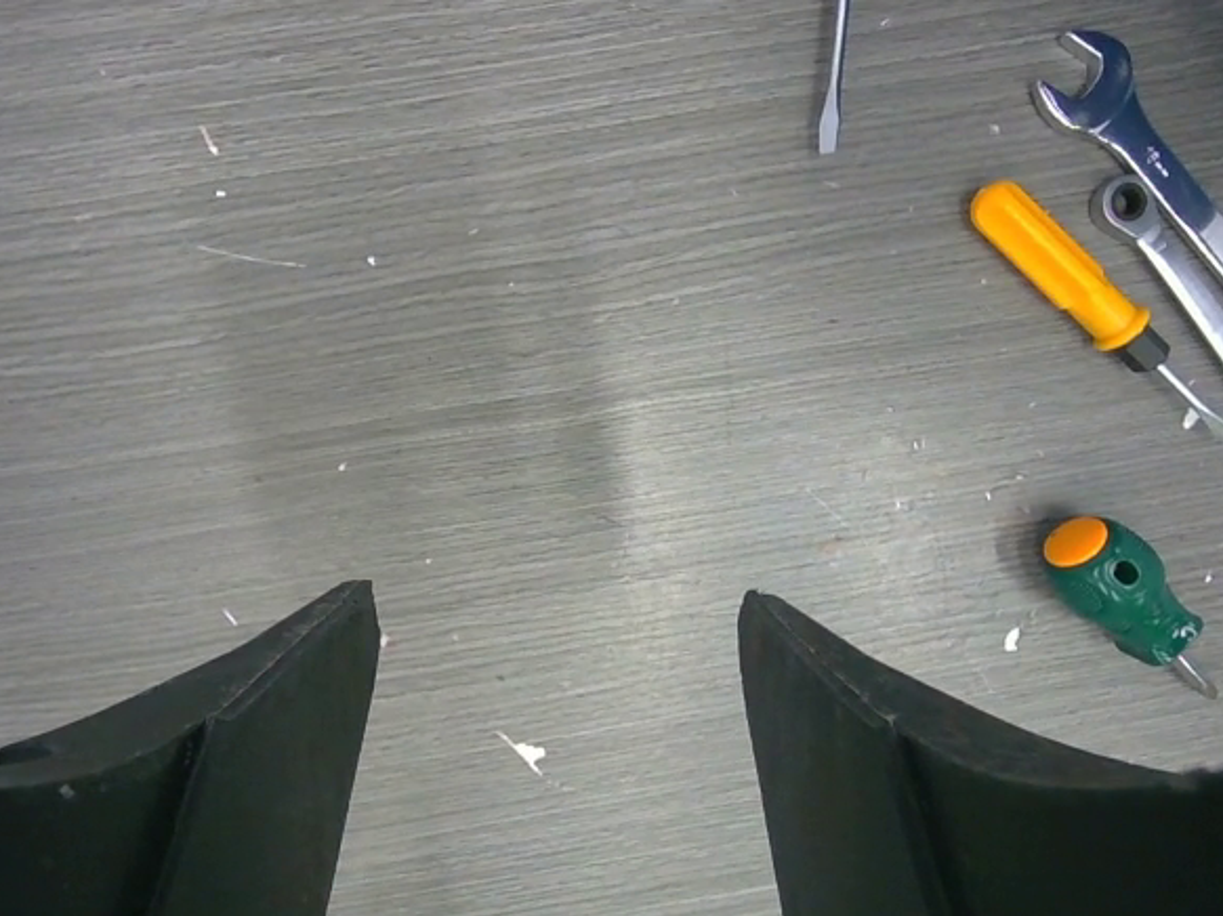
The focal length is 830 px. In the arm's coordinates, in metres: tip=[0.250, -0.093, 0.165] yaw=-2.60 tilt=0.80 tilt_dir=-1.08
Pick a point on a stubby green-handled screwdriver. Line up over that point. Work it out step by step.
Stubby green-handled screwdriver: pixel (1106, 572)
Going straight down, the gripper lands at: (538, 519)
Offset right in the image ≈ 0.194 m
Offset up in the image ≈ -0.014 m
Image right, in the arm's axes = (cos(yaw), sin(yaw)) = (cos(-2.60), sin(-2.60)) = (-0.857, -0.516)
Image up, in the arm's axes = (-sin(yaw), cos(yaw)) = (0.516, -0.857)
Move = offset right × image right + offset up × image up = 0.194 × (-0.857, -0.516) + (-0.014) × (0.516, -0.857) = (-0.173, -0.088) m
New position = tip + move = (0.250, -0.093) + (-0.173, -0.088) = (0.077, -0.181) m
Length of the move = √((-0.173)² + (-0.088)²) = 0.194 m
Lined up already (within 0.02 m)? 0.194 ≥ 0.02, so no
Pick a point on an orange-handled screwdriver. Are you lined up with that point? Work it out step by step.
Orange-handled screwdriver: pixel (1013, 221)
Going straight down, the gripper lands at: (538, 519)
Offset right in the image ≈ 0.161 m
Offset up in the image ≈ 0.105 m
Image right, in the arm's axes = (cos(yaw), sin(yaw)) = (cos(-2.60), sin(-2.60)) = (-0.857, -0.516)
Image up, in the arm's axes = (-sin(yaw), cos(yaw)) = (0.516, -0.857)
Move = offset right × image right + offset up × image up = 0.161 × (-0.857, -0.516) + 0.105 × (0.516, -0.857) = (-0.084, -0.173) m
New position = tip + move = (0.250, -0.093) + (-0.084, -0.173) = (0.166, -0.266) m
Length of the move = √((-0.084)² + (-0.173)²) = 0.192 m
Lined up (within 0.02 m)? 0.192 ≥ 0.02, so no
